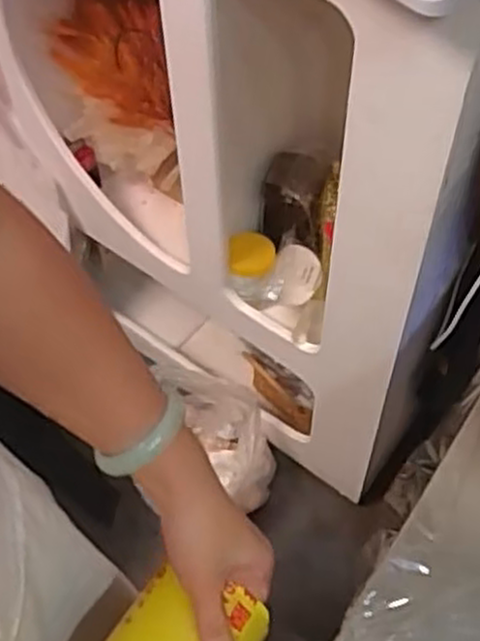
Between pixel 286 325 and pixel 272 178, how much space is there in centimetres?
22.5

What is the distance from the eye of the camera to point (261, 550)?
52.5cm

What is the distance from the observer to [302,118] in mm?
1044

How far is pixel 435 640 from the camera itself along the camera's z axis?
48.8 centimetres

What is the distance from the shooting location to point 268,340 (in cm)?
115.8

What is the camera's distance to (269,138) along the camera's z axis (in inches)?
42.88

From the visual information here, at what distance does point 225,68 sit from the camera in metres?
0.99

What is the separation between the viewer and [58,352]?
412 millimetres

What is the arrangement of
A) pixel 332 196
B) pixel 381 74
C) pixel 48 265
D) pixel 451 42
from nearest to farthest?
pixel 48 265
pixel 451 42
pixel 381 74
pixel 332 196

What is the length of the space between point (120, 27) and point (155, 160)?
20.4 centimetres

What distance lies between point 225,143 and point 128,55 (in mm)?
190

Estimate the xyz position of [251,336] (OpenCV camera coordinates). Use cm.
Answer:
(2.0, 2.0, 118.0)

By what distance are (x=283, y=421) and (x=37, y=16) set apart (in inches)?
30.77

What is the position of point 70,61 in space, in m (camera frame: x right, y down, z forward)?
(-0.259, -0.401, 1.154)

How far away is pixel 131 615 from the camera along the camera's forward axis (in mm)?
545

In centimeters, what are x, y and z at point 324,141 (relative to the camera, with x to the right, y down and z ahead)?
(12.4, -26.4, 107.6)

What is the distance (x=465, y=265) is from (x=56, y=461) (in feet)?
2.03

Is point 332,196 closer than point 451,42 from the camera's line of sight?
No

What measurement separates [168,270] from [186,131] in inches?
11.99

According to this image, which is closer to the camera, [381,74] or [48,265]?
[48,265]

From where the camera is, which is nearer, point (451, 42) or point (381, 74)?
point (451, 42)

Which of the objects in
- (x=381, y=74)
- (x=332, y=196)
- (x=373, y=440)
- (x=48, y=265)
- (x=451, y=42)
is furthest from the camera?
(x=373, y=440)

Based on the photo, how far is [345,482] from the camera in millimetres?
1372
